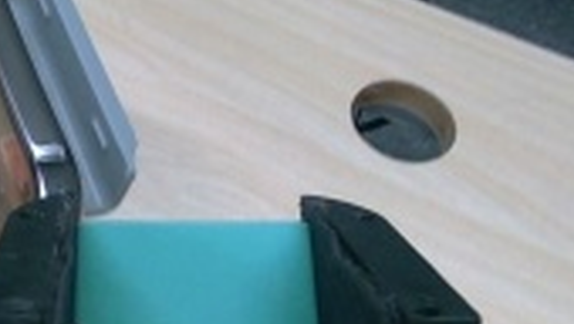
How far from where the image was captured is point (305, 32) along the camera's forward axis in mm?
392

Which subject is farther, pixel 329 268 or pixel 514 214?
pixel 514 214

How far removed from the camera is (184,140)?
335mm

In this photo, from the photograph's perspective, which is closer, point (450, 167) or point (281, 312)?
point (281, 312)

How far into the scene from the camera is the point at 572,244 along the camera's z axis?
1.139 ft

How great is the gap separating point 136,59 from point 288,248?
280 mm

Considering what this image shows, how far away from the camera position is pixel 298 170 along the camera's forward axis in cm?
33.9

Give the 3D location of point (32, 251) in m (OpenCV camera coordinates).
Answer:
(-0.029, 0.010, 0.079)

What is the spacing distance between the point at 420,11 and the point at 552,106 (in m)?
0.082

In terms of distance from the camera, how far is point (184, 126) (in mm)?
340

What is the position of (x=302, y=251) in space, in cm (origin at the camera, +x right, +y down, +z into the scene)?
(0.2, 1.1, 9.5)

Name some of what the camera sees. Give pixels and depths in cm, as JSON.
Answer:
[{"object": "studded teal brick", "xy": [190, 291], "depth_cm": 9.0}]

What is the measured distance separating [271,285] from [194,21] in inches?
12.02

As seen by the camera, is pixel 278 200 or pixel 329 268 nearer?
pixel 329 268

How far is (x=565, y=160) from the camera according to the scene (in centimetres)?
37.6

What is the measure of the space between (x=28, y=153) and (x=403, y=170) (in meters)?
0.218

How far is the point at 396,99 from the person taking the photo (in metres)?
0.390

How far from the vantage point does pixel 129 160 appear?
18.7cm
